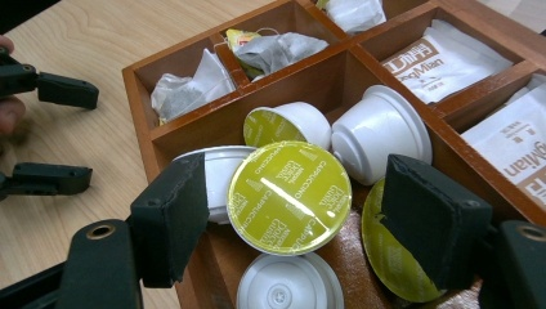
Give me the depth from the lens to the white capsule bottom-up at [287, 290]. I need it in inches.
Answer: about 4.4 inches
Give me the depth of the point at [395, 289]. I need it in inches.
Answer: about 4.8 inches
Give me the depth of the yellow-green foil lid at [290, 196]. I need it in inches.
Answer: about 4.6 inches
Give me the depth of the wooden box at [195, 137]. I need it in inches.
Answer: about 6.2 inches
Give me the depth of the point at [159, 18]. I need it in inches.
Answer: about 11.8 inches
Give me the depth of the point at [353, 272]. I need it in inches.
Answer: about 5.7 inches
